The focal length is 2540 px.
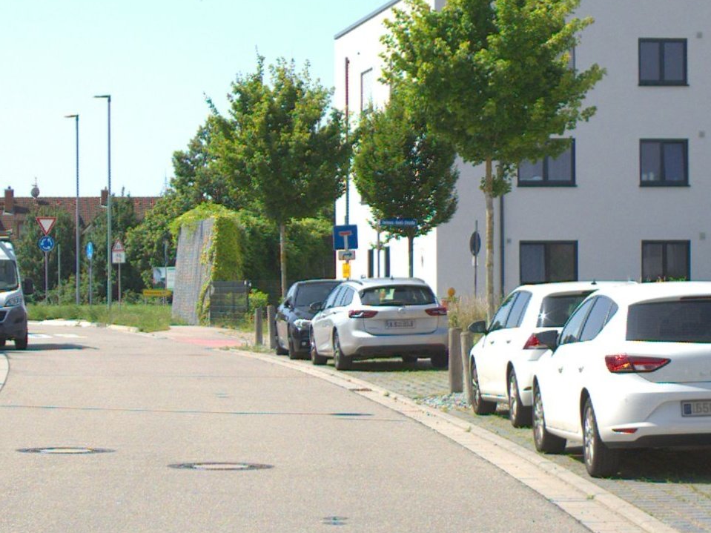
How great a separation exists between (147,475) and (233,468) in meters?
1.15

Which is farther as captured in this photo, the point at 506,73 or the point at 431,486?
the point at 506,73

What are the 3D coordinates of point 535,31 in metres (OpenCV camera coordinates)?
(2.12, -2.75, 30.13)

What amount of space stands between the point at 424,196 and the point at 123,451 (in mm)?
40366

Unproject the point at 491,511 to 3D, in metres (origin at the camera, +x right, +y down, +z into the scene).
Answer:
(0.90, 1.60, 16.72)

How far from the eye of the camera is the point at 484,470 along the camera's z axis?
2027 centimetres

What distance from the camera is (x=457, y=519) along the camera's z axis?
16.2 m

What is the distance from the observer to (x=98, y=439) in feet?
75.6

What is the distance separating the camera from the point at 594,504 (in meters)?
17.5

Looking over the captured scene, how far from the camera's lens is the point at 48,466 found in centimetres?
1993

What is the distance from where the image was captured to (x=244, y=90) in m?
54.7

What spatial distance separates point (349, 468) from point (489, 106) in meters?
11.0

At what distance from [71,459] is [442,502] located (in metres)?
4.52

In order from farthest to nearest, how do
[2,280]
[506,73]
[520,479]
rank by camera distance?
[2,280] > [506,73] > [520,479]

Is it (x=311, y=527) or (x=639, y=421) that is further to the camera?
(x=639, y=421)

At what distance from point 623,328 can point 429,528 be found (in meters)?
3.79

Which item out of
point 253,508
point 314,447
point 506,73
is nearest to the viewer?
point 253,508

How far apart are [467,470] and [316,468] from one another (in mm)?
1233

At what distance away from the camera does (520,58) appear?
30.2 m

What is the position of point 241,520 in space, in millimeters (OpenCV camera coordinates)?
(-715, 1580, 15914)

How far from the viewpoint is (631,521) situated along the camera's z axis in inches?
644

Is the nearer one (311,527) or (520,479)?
(311,527)

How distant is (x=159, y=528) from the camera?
1528cm
